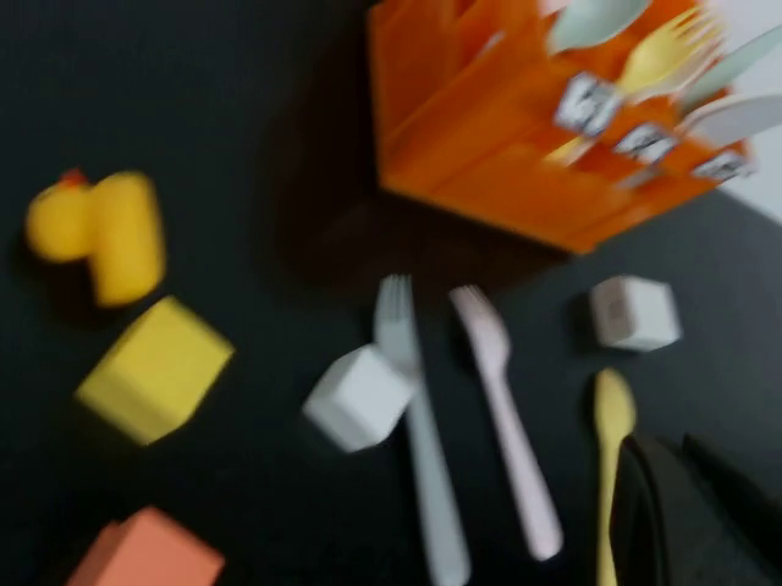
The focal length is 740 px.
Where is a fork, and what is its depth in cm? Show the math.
Location: (484, 326)
Opposite edges: (470, 286), (553, 554)
Size in the image = sqrt((553 - 470)^2 + (554 - 286)^2) = 281 px
Real size: about 16.9 cm
Distance = focal length * real size / size in the image = 740 * 16.9 / 281 = 44.5 cm
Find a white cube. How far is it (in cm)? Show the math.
Location: (359, 399)
Opposite edges: (327, 435), (392, 366)
Size in the image = sqrt((392 - 327)^2 + (435 - 366)^2) = 95 px
Real size: about 4.7 cm
Distance = focal length * real size / size in the image = 740 * 4.7 / 95 = 36.6 cm
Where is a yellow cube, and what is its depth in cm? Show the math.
Location: (148, 385)
Opposite edges: (116, 425), (201, 321)
Size in the image = sqrt((201 - 116)^2 + (425 - 321)^2) = 134 px
Real size: about 5.4 cm
Distance = focal length * real size / size in the image = 740 * 5.4 / 134 = 29.8 cm
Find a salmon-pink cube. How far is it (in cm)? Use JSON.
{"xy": [148, 549], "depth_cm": 25.7}
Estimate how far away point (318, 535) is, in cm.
34.3
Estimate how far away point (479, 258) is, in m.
0.494
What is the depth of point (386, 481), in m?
0.379
